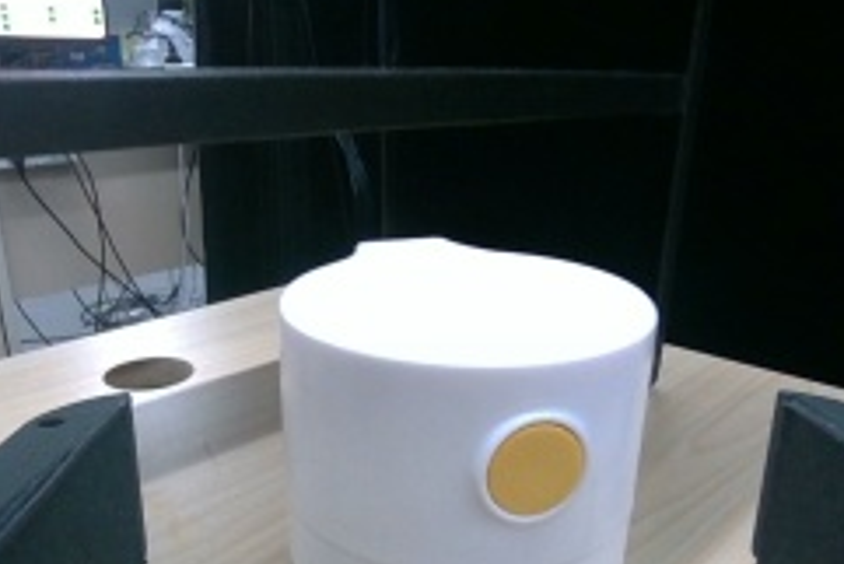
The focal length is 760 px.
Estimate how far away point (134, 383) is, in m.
0.453
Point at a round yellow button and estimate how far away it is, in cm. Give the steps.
Pixel: (534, 471)
Opposite edges: (499, 506), (573, 431)
Apparent size = sqrt((573 - 499)^2 + (506 - 431)^2) = 105 px
Physical size ≈ 1.5 cm
Distance = focal length * physical size / apparent size = 760 * 1.5 / 105 = 10.9 cm
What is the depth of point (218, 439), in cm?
38.7
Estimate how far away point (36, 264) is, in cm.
154.3
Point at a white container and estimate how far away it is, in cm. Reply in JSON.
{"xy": [467, 352], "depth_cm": 10.6}
